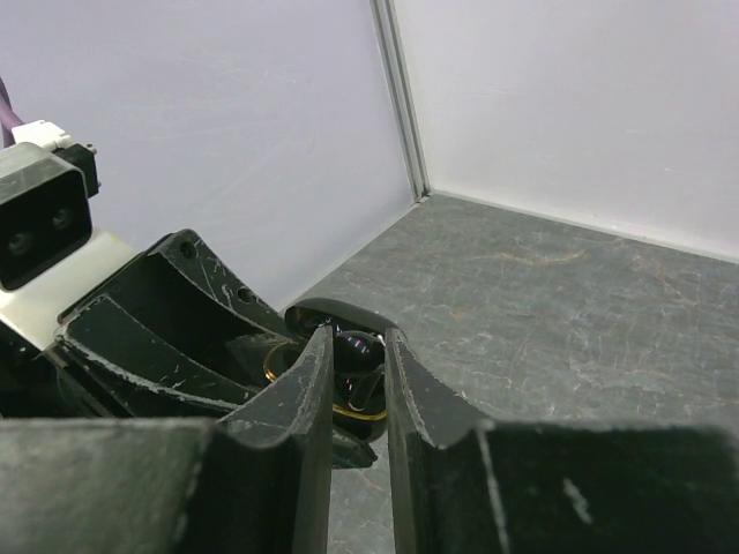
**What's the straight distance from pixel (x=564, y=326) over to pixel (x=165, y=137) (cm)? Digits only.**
60

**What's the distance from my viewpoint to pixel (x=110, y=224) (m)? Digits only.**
0.62

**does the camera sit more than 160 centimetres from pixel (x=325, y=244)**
No.

